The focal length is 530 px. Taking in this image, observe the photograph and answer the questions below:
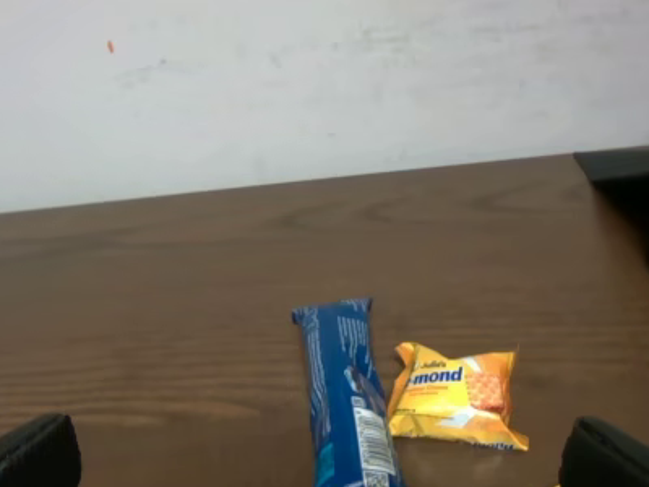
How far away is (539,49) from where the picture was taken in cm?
55.4

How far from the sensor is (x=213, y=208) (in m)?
0.573

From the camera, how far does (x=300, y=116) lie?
0.585 metres

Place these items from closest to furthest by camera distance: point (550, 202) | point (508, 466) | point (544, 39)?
1. point (508, 466)
2. point (550, 202)
3. point (544, 39)

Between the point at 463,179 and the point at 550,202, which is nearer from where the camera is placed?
the point at 550,202

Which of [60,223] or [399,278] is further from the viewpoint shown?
[60,223]

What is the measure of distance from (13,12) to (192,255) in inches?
12.31

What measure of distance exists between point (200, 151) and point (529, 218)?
1.183ft

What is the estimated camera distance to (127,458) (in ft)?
0.966

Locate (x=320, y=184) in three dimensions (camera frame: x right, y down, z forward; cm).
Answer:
(-0.5, -6.7, 60.1)

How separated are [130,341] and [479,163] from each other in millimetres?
422

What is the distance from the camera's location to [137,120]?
586mm

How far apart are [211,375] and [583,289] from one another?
0.275 m

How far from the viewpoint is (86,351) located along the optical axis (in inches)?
15.05

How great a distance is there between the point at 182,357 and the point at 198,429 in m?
0.068

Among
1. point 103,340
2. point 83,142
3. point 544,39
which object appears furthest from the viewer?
point 83,142

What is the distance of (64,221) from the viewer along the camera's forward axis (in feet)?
1.916

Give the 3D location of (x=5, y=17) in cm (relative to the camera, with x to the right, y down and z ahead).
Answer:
(-32.4, -23.0, 53.0)

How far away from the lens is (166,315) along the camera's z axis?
1.348 ft

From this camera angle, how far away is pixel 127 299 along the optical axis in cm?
43.5

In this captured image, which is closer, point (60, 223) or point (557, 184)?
point (557, 184)

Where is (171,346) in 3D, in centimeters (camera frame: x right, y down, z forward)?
(-11.1, 7.4, 37.7)

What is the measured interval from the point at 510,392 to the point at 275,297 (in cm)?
18.8
